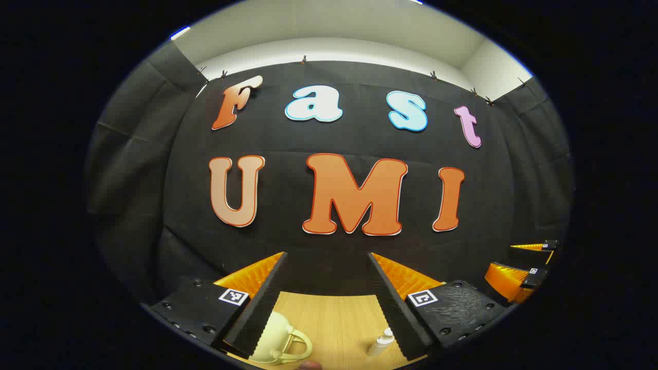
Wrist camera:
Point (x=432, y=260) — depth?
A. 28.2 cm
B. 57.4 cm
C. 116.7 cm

B

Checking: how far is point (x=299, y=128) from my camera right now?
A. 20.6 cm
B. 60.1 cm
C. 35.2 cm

B

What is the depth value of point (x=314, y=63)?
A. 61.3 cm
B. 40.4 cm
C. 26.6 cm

A

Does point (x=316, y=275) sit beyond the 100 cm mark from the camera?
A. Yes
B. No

B

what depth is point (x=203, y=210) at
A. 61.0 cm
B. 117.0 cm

A

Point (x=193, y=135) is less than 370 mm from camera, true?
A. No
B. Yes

A

